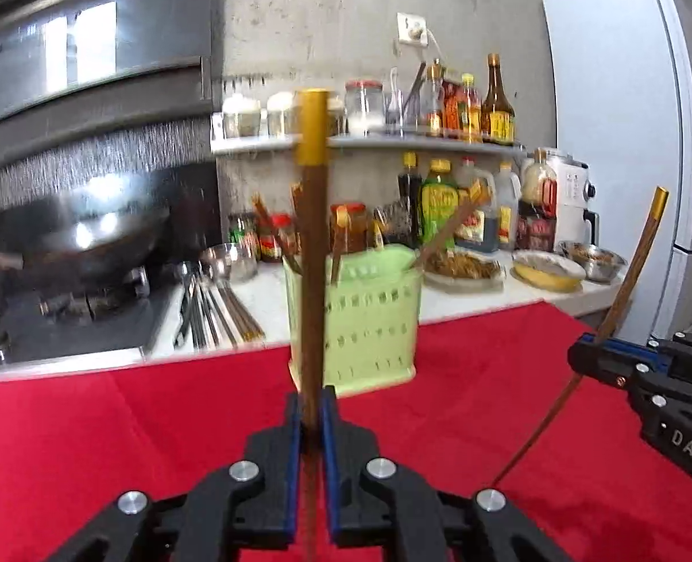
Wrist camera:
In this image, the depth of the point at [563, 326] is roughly 51.4 cm.
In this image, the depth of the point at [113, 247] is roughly 46.7 cm.
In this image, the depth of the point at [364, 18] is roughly 73.7 cm.
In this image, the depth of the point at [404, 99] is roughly 75.8 cm.
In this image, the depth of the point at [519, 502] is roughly 22.8 cm.
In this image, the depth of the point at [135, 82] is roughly 60.1 cm.
